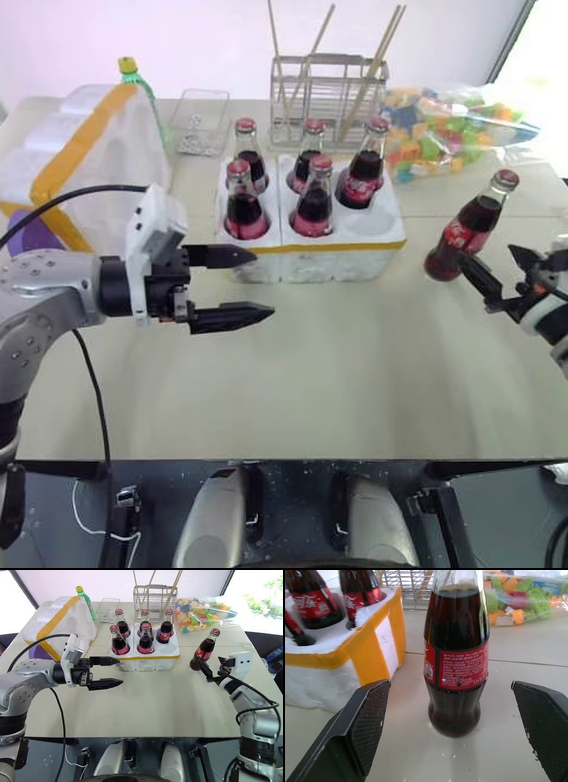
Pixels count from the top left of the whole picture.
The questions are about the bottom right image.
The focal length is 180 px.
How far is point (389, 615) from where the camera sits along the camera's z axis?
0.21 meters

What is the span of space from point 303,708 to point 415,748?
16.0 cm

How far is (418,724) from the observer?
20.3 cm

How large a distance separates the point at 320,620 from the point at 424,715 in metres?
0.19

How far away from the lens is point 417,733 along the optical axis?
194 millimetres

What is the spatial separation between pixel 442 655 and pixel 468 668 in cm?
2.0

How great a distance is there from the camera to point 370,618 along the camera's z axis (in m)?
0.18

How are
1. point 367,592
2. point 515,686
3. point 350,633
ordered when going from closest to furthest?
point 515,686, point 350,633, point 367,592

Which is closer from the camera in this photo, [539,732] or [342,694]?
[539,732]

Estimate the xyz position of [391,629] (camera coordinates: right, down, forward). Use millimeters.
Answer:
(-42, -59, 218)

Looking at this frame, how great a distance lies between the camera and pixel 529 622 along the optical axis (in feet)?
1.14

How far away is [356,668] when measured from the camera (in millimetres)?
158

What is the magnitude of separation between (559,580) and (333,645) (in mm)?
471

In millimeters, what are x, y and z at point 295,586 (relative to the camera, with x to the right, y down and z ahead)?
(-159, -111, 213)

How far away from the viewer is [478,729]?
0.624 feet

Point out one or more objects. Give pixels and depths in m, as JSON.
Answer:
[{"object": "bottle", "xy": [456, 654], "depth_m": 0.114}]

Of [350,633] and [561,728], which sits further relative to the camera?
[350,633]

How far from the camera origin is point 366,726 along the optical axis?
0.226ft
